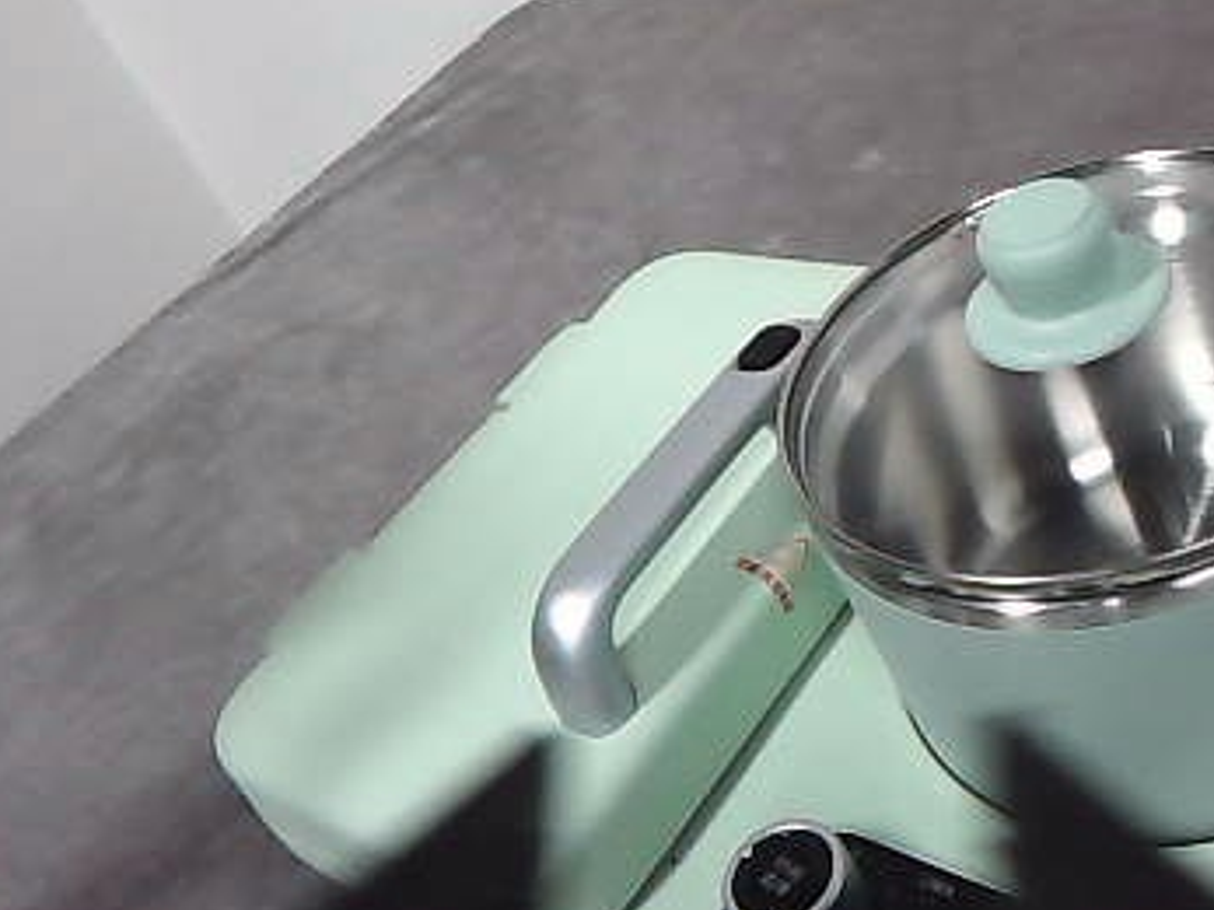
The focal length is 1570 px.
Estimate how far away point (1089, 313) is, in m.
0.36
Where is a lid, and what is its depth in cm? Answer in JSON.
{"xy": [1093, 421], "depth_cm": 37.4}
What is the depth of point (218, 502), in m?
0.78
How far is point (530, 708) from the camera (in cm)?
44.7
